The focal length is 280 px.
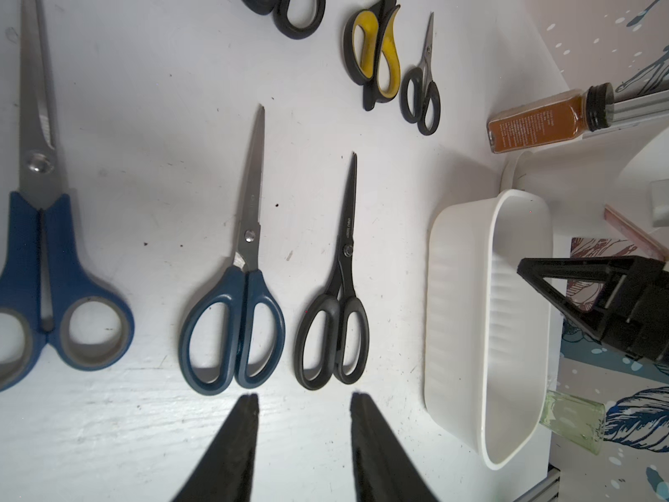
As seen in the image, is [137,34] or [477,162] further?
[477,162]

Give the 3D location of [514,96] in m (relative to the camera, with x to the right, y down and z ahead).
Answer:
(0.259, -0.211, 0.436)

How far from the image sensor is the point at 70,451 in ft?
0.411

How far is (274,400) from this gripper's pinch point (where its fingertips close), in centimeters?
12.0

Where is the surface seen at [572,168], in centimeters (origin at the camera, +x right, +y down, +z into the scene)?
(27.8, -9.1, 36.1)

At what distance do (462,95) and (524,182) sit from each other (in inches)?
5.66

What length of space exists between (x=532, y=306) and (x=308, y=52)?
0.353m

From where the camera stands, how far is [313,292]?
217 millimetres

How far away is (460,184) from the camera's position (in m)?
0.349

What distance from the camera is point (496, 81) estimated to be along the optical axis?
398mm

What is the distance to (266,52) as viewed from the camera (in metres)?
0.182

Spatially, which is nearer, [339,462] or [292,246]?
[292,246]

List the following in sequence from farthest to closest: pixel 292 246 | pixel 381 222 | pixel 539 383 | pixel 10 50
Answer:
pixel 539 383
pixel 381 222
pixel 292 246
pixel 10 50

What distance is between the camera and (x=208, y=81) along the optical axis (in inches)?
6.24

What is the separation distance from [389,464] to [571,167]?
422mm

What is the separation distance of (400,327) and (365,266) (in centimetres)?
7.7

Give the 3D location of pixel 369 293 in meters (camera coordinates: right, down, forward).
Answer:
(0.030, 0.035, 0.257)

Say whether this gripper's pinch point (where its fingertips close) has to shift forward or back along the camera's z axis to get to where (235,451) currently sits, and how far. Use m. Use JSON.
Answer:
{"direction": "back", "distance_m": 0.028}

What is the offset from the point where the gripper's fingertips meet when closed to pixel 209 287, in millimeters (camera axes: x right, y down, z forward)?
(-67, -28, 70)

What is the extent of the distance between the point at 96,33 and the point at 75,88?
28 mm

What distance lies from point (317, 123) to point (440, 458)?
1.215 feet

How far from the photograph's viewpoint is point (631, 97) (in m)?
0.682

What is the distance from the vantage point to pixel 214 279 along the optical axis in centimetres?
16.7

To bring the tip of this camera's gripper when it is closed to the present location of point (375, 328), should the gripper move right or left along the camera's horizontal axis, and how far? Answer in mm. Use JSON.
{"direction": "right", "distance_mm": 46}

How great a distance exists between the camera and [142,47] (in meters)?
0.136

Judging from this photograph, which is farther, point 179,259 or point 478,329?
point 478,329

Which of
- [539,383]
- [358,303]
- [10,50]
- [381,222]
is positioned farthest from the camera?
[539,383]
